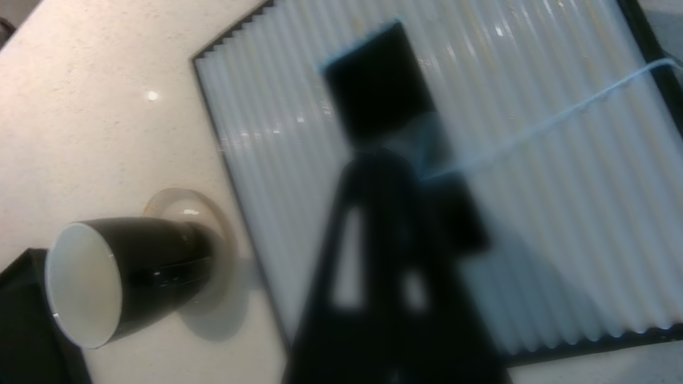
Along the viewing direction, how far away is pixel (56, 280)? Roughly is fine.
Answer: 336 mm.
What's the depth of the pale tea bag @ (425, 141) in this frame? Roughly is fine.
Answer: 122 mm.
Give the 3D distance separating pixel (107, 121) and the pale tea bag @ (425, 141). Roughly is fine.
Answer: 409 mm.
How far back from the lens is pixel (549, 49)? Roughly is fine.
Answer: 102 mm.
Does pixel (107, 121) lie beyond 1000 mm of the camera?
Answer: No.
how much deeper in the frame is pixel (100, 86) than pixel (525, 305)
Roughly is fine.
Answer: 324 mm.
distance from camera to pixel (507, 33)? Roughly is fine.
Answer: 107 mm.
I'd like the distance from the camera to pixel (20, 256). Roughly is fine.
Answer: 502 mm.
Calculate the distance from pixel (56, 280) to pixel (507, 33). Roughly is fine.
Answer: 360 mm.
